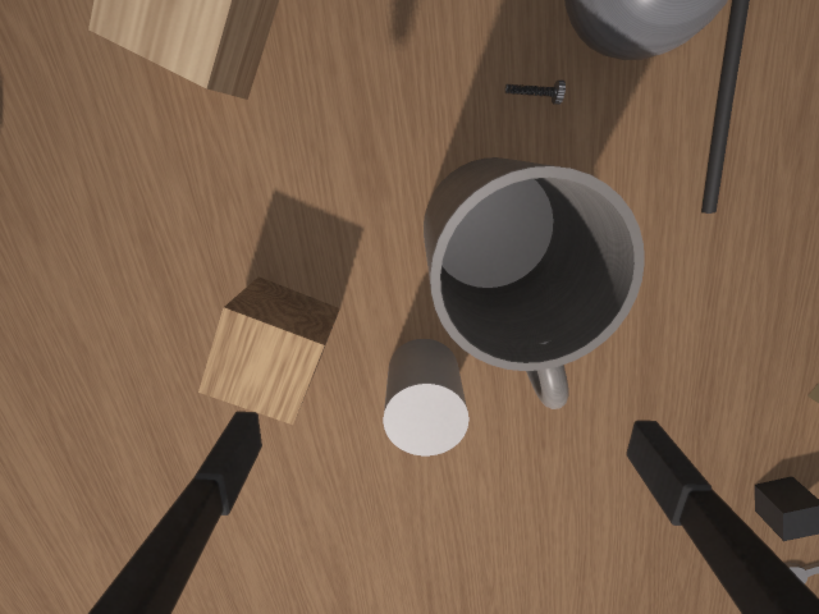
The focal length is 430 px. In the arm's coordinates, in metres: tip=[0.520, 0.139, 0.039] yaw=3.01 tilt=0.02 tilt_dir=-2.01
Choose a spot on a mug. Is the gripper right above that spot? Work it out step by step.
Mug: at (531, 265)
Going straight down, the gripper lands at: (428, 293)
Error right in the picture ≈ 0.050 m
Error up in the picture ≈ 0.018 m
Picture right, in the arm's axes = (cos(yaw), sin(yaw)) = (cos(3.01), sin(3.01)) = (-0.991, 0.131)
Picture up, in the arm's axes = (-sin(yaw), cos(yaw)) = (-0.131, -0.991)
Move = error right * picture right + error up * picture up = 0.050 * (-0.991, 0.131) + 0.018 * (-0.131, -0.991) = (-0.052, -0.011) m
New position = tip + move = (0.520, 0.139) + (-0.052, -0.011) = (0.468, 0.128) m
Length of the move = sqrt((-0.052)^2 + (-0.011)^2) = 0.053 m
Lined up (within 0.02 m)? 0.053 >= 0.02, so no
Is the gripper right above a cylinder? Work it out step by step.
Cylinder: at (425, 399)
Going straight down, the gripper lands at: (428, 293)
Error right in the picture ≈ -0.002 m
Error up in the picture ≈ -0.033 m
Picture right, in the arm's axes = (cos(yaw), sin(yaw)) = (cos(3.01), sin(3.01)) = (-0.991, 0.131)
Picture up, in the arm's axes = (-sin(yaw), cos(yaw)) = (-0.131, -0.991)
Move = error right * picture right + error up * picture up = -0.002 * (-0.991, 0.131) + (-0.033) * (-0.131, -0.991) = (0.006, 0.032) m
New position = tip + move = (0.520, 0.139) + (0.006, 0.032) = (0.526, 0.171) m
Length of the move = sqrt(0.006^2 + 0.032^2) = 0.033 m
Lined up (within 0.02 m)? 0.033 >= 0.02, so no
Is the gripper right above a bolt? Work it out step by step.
Bolt: at (539, 91)
Going straight down, the gripper lands at: (428, 293)
Error right in the picture ≈ 0.044 m
Error up in the picture ≈ 0.095 m
Picture right, in the arm's axes = (cos(yaw), sin(yaw)) = (cos(3.01), sin(3.01)) = (-0.991, 0.131)
Picture up, in the arm's axes = (-sin(yaw), cos(yaw)) = (-0.131, -0.991)
Move = error right * picture right + error up * picture up = 0.044 * (-0.991, 0.131) + 0.095 * (-0.131, -0.991) = (-0.056, -0.088) m
New position = tip + move = (0.520, 0.139) + (-0.056, -0.088) = (0.464, 0.051) m
Length of the move = sqrt((-0.056)^2 + (-0.088)^2) = 0.104 m
Lined up (within 0.02 m)? 0.104 >= 0.02, so no
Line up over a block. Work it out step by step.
Block: at (192, 37)
Going straight down, the gripper lands at: (428, 293)
Error right in the picture ≈ -0.086 m
Error up in the picture ≈ 0.106 m
Picture right, in the arm's axes = (cos(yaw), sin(yaw)) = (cos(3.01), sin(3.01)) = (-0.991, 0.131)
Picture up, in the arm's axes = (-sin(yaw), cos(yaw)) = (-0.131, -0.991)
Move = error right * picture right + error up * picture up = -0.086 * (-0.991, 0.131) + 0.106 * (-0.131, -0.991) = (0.071, -0.116) m
New position = tip + move = (0.520, 0.139) + (0.071, -0.116) = (0.591, 0.023) m
Length of the move = sqrt(0.071^2 + (-0.116)^2) = 0.136 m
Lined up before moving (within 0.02 m)? 0.136 >= 0.02, so no
